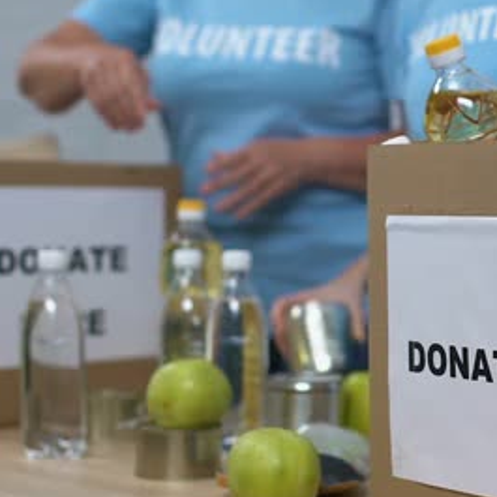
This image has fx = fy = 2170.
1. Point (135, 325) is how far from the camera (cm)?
roughly 249.4 cm
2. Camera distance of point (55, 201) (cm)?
roughly 242.5 cm
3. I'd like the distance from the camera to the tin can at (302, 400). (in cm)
roughly 203.8 cm
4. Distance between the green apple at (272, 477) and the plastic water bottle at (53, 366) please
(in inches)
roughly 20.0 in
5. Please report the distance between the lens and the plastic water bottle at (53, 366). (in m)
roughly 2.220 m
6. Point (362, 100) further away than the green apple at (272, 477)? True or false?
true
